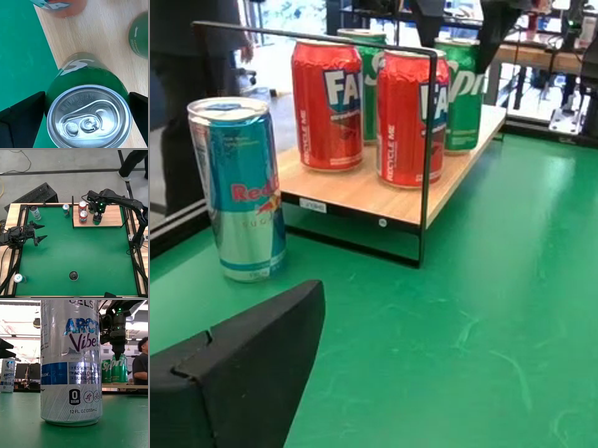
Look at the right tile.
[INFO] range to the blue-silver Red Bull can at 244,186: 28.7 cm
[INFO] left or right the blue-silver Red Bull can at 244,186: left
